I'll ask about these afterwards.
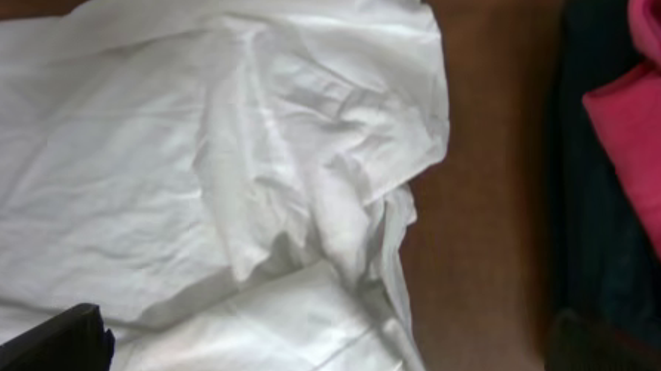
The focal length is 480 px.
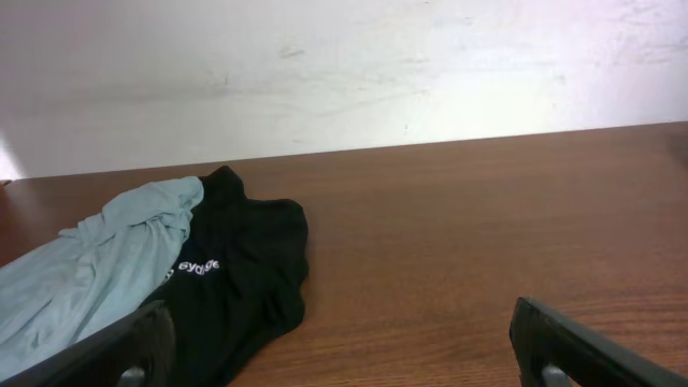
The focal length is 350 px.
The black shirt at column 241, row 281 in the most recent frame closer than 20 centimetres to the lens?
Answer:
No
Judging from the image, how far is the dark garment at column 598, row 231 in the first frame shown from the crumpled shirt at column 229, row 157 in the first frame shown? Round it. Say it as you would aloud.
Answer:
Twenty-two centimetres
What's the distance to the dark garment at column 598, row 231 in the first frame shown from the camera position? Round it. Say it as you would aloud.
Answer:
Twenty-five centimetres
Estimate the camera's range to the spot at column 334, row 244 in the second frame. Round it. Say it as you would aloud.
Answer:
Thirty-nine centimetres
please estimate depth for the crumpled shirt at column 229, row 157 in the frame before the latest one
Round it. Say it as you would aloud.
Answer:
Thirty-two centimetres
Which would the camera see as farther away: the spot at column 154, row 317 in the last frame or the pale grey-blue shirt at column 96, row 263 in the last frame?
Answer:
The pale grey-blue shirt at column 96, row 263 in the last frame
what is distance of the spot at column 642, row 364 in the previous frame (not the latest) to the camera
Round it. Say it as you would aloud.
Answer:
Seven centimetres
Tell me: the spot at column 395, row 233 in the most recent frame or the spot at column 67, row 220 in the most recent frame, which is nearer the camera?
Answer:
The spot at column 395, row 233 in the most recent frame
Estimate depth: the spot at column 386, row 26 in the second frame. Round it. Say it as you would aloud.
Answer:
Fifty-four centimetres
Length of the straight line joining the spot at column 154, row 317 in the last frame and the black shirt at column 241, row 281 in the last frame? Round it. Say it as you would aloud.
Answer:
Twenty-four centimetres
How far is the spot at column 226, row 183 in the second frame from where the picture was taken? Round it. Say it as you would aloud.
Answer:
Fifty centimetres
